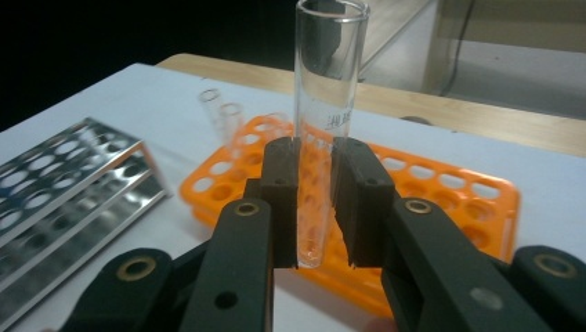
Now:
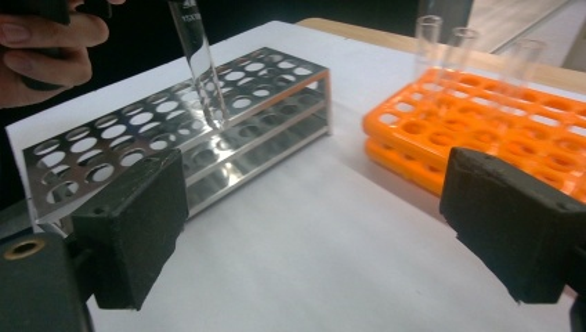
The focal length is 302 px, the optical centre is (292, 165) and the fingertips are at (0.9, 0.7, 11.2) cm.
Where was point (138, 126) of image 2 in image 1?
out of view
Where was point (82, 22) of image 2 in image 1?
out of view
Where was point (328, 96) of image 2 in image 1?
[152, 164]
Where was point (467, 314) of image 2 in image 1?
out of view
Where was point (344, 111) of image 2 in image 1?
[188, 164]
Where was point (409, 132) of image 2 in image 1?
[215, 199]
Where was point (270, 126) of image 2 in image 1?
[84, 213]
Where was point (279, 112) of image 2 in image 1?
[100, 192]
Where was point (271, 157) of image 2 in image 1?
[101, 238]
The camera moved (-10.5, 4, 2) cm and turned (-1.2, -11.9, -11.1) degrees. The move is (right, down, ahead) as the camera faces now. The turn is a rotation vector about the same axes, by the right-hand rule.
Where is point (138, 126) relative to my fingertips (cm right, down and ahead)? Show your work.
In image 1: out of view, so can't triangulate
Depth ~ 24.0 cm
Right of the camera = (x - centre x) * depth / focal length = (138 - 292) * 24.0 / 302 = -12.2 cm
Down from the camera = (y - centre y) * depth / focal length = (126 - 165) * 24.0 / 302 = -3.1 cm
From the fingertips = (right, down, depth) - fingertips = (-12.2, -3.1, 24.0) - (0.9, 0.7, 11.2) = (-13.1, -3.8, 12.8) cm
Would closing now pinch that exact spot? no
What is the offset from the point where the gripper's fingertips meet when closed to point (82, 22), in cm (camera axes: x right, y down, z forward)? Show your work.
In image 1: out of view, so can't triangulate
Depth ~ 19.7 cm
Right of the camera ~ -13.9 cm
Down from the camera ~ -9.4 cm
From the fingertips = (right, down, depth) - fingertips = (-13.9, -9.4, 19.7) - (0.9, 0.7, 11.2) = (-14.8, -10.1, 8.5) cm
Would closing now pinch that exact spot? no
